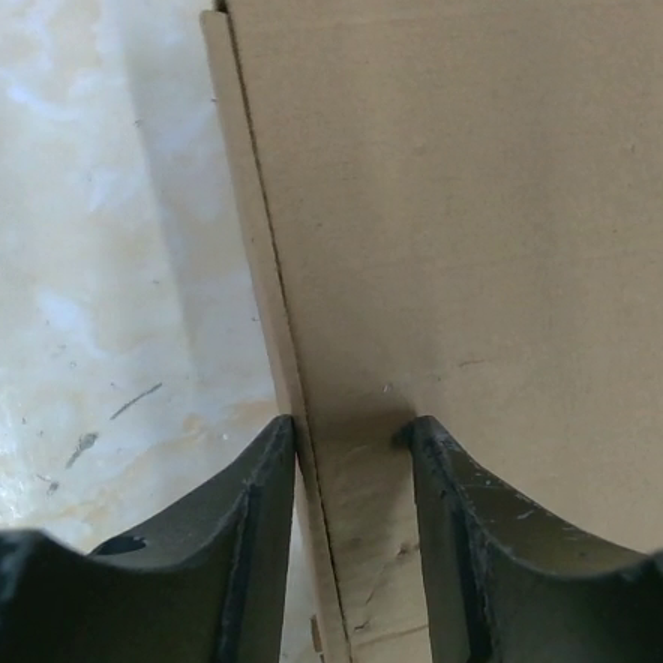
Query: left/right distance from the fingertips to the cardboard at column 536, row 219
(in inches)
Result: right: 1.8
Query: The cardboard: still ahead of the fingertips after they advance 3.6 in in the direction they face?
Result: no
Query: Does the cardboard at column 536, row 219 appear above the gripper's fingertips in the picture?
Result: yes
